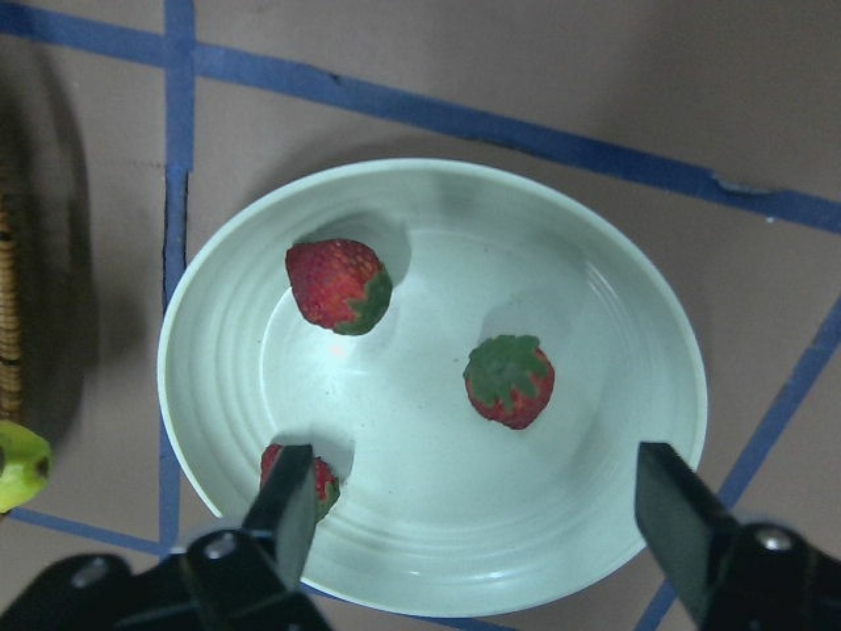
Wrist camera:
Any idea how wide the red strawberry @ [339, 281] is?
approx. 3.2 centimeters
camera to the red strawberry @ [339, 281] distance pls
approx. 19.5 centimeters
